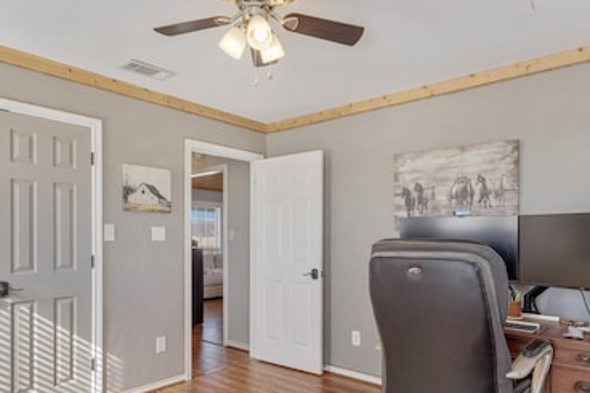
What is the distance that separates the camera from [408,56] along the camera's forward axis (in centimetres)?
289

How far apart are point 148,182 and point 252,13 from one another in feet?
6.18

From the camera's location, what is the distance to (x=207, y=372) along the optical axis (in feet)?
12.3

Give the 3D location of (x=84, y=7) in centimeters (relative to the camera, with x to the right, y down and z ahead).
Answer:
(-108, -95, 230)

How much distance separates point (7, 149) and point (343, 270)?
105 inches

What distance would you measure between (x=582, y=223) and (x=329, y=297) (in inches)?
84.1

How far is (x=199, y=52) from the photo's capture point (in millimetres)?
2821

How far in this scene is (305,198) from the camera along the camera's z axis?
392 centimetres

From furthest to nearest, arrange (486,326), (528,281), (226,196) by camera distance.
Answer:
(226,196), (528,281), (486,326)

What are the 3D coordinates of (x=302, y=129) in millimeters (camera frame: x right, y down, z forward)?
(71, -636, 4269)

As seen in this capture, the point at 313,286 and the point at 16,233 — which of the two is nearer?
the point at 16,233

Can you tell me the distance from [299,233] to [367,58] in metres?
1.67

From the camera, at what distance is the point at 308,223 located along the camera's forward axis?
3.87 metres

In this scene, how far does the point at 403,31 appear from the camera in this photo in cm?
253

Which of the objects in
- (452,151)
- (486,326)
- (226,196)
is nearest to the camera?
(486,326)

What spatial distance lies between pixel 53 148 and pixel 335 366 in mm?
2864

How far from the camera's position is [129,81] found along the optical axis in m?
3.33

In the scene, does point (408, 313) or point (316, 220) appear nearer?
point (408, 313)

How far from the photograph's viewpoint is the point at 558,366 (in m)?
1.94

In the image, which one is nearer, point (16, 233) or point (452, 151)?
point (16, 233)

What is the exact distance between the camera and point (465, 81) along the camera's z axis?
3197mm

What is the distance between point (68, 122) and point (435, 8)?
2.44 meters

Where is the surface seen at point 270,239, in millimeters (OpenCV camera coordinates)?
(-245, 447, 4152)
